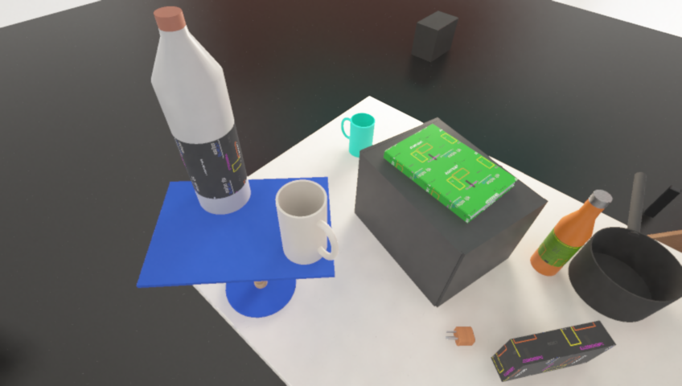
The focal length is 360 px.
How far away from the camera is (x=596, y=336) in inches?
23.90

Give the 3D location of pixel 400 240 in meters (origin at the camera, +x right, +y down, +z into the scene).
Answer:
(0.122, 0.097, 0.746)

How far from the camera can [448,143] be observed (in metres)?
0.742

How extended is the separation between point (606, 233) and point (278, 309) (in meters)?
0.710

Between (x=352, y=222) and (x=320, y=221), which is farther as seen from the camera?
(x=352, y=222)

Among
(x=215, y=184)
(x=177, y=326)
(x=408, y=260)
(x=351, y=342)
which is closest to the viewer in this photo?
(x=215, y=184)

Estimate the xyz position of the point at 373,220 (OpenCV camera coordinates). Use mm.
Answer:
(73, 62, 816)

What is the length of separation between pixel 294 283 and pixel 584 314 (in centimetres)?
59.2

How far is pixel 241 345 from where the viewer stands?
1.552 metres

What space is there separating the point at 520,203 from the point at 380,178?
260 millimetres

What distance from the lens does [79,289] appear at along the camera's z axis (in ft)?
5.578

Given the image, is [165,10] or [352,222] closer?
[165,10]

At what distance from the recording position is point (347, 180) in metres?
0.964

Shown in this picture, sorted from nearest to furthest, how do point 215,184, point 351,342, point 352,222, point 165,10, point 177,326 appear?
point 165,10
point 215,184
point 351,342
point 352,222
point 177,326

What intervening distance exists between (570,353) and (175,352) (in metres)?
1.479

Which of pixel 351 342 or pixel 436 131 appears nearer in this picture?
pixel 351 342

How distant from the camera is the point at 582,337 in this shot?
605mm

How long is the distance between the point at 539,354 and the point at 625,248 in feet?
1.292

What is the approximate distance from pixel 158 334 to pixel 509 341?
148.9cm

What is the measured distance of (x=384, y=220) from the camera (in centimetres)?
77.0

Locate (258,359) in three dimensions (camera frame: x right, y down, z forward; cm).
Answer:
(-34.5, 69.5, 151.8)

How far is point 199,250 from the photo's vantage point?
562 mm

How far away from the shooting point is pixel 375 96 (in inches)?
111.68
